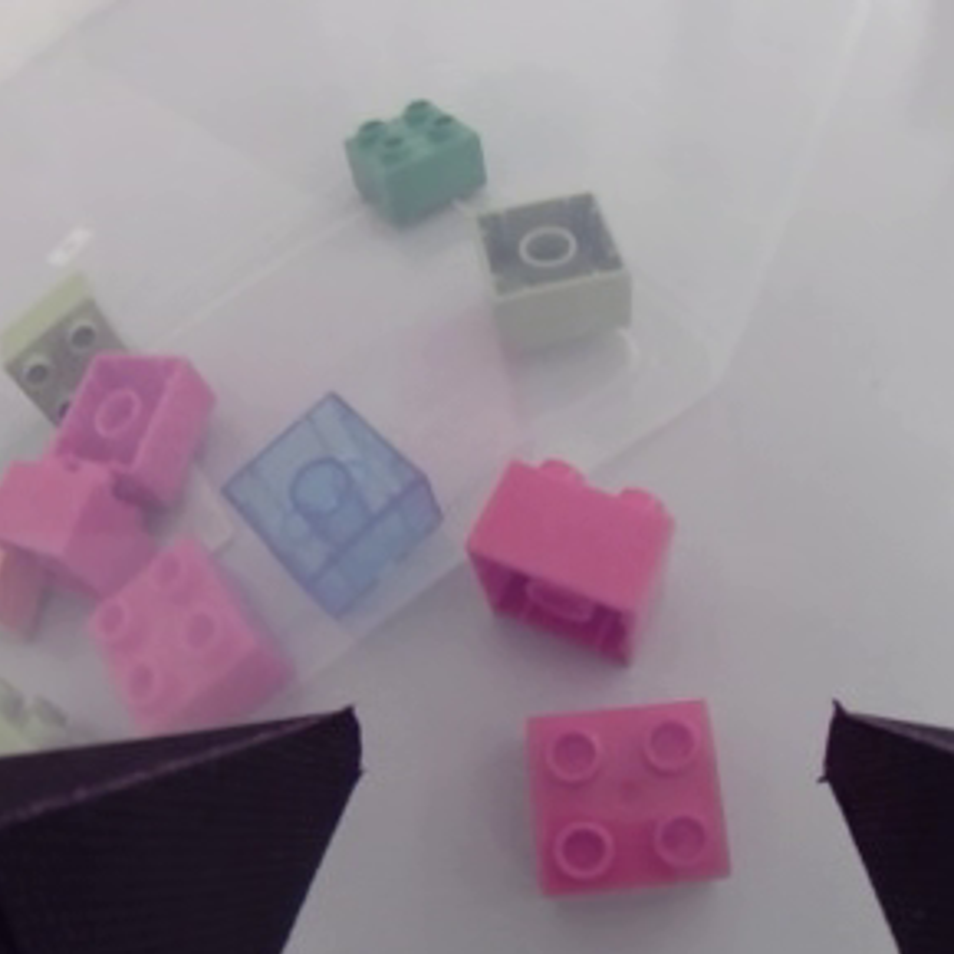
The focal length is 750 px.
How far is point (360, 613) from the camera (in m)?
0.153
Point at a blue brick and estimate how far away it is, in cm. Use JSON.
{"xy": [333, 498], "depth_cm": 14.0}
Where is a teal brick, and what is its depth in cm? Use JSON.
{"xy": [412, 152], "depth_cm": 19.3}
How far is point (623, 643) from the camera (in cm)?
13.6
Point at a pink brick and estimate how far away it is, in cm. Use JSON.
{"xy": [626, 758], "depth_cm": 12.0}
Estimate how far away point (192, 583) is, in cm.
13.1
